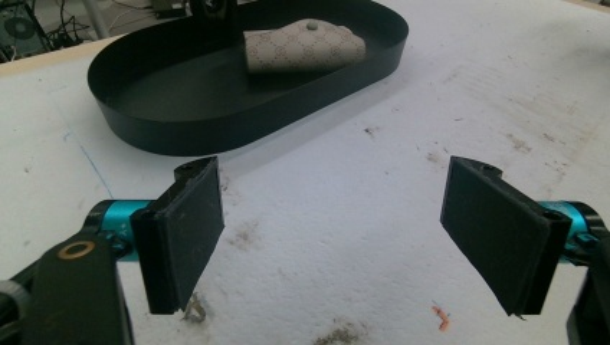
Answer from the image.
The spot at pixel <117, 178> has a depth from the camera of 20 centimetres.
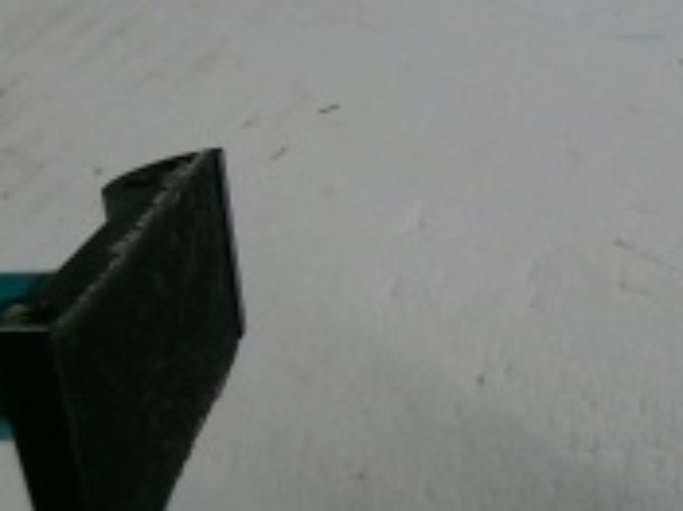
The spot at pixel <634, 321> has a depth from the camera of 16 centimetres.
